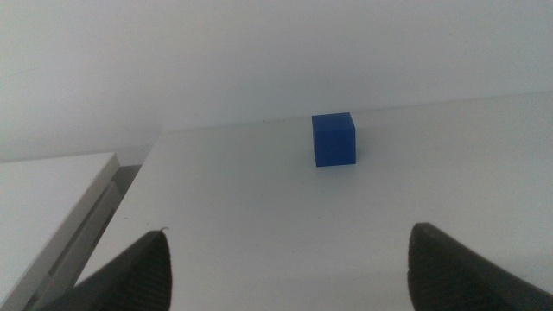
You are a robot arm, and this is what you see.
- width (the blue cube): 5.1 cm
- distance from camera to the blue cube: 49.1 cm
